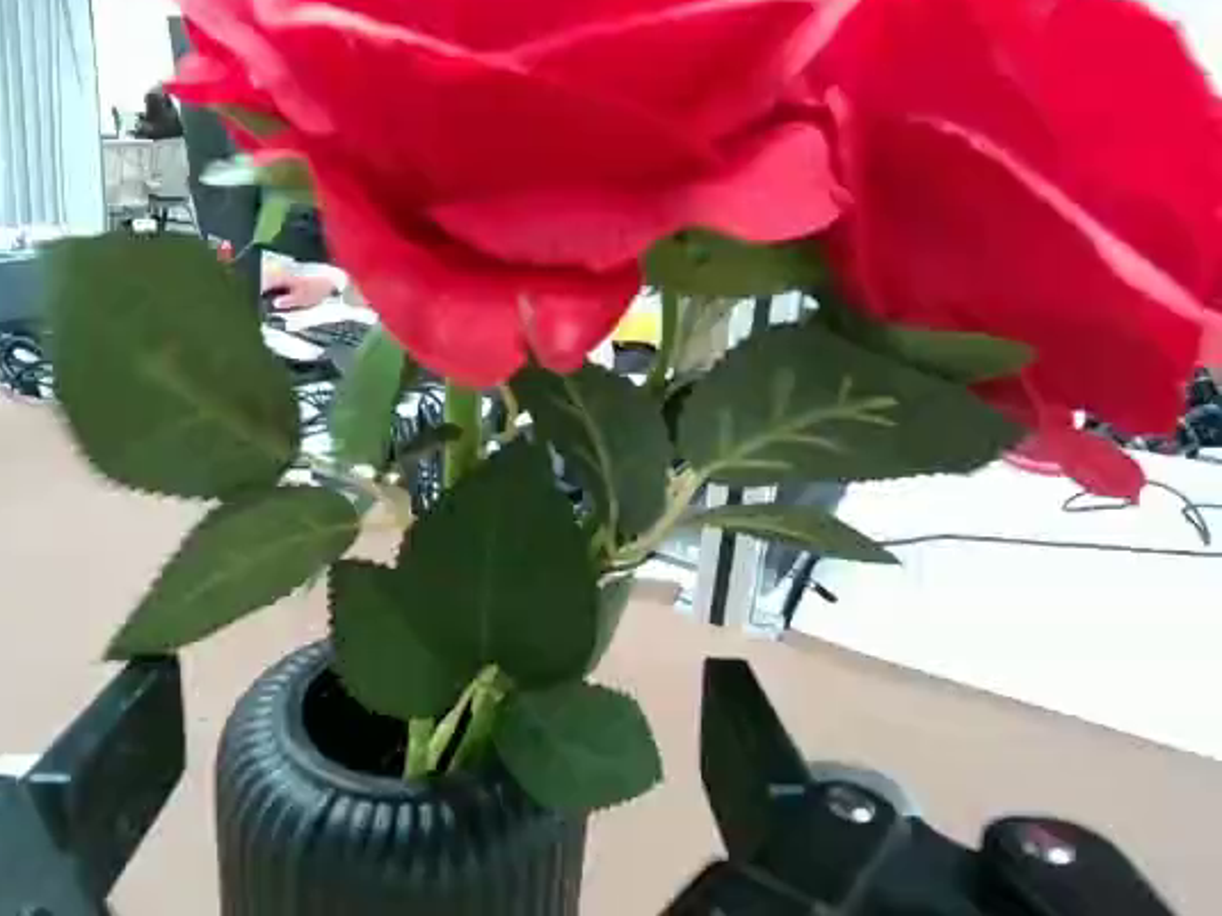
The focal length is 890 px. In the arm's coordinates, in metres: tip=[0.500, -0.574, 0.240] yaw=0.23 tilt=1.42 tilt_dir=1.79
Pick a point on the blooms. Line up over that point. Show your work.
Blooms: pixel (537, 119)
Spot straight below the gripper: (437, 884)
Error right in the picture: about 0.008 m
Error up in the picture: about -0.021 m, ignoring height (the point only appears above the landing spot because of the viewpoint)
Picture right, in the arm's axes = (cos(yaw), sin(yaw)) = (cos(0.23), sin(0.23)) = (0.974, 0.228)
Picture up, in the arm's axes = (-sin(yaw), cos(yaw)) = (-0.228, 0.974)
Move = error right * picture right + error up * picture up = 0.008 * (0.974, 0.228) + (-0.021) * (-0.228, 0.974) = (0.013, -0.019) m
New position = tip + move = (0.500, -0.574) + (0.013, -0.019) = (0.513, -0.593) m
Distance to move = sqrt(0.013^2 + (-0.019)^2) = 0.023 m
Lined up before moving (within 0.02 m)? 0.023 >= 0.02, so no
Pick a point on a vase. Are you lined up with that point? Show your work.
Vase: pixel (380, 834)
Spot straight below the gripper: (437, 884)
Error right in the picture: about -0.012 m
Error up in the picture: about 0.009 m
Picture right, in the arm's axes = (cos(yaw), sin(yaw)) = (cos(0.23), sin(0.23)) = (0.974, 0.228)
Picture up, in the arm's axes = (-sin(yaw), cos(yaw)) = (-0.228, 0.974)
Move = error right * picture right + error up * picture up = -0.012 * (0.974, 0.228) + 0.009 * (-0.228, 0.974) = (-0.014, 0.006) m
New position = tip + move = (0.500, -0.574) + (-0.014, 0.006) = (0.486, -0.568) m
Distance to move = sqrt((-0.014)^2 + 0.006^2) = 0.015 m
Lined up (within 0.02 m)? 0.015 < 0.02, so yes
